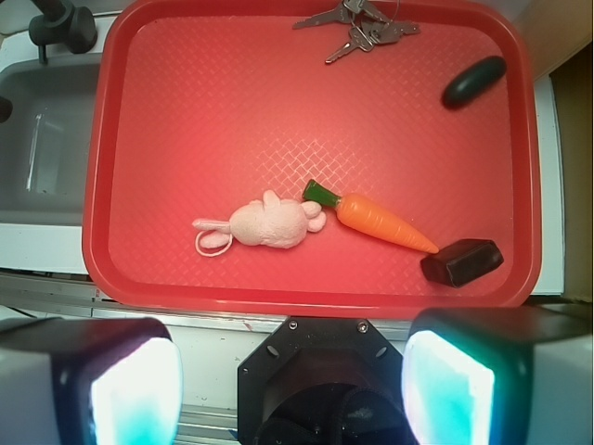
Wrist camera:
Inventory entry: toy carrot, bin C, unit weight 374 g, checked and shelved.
(1) What is the distance between the camera and the tray seen at column 98, row 251, in centimeters? A rough figure will do.
Solution: approximately 30 cm
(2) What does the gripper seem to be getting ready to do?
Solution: It seems to be positioned over a tray of assorted objects, perhaps to pick one up.
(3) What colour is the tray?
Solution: The tray is red.
(4) What is the distance between the sink seen at column 42, row 149 and the plush rabbit seen at column 270, row 224, measured point to point, in centimeters? A rough figure will do.
Solution: approximately 29 cm
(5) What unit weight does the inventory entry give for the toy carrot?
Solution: 374 g
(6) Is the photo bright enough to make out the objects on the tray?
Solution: Yes, the tray is well lit and the objects on it are easy to make out.
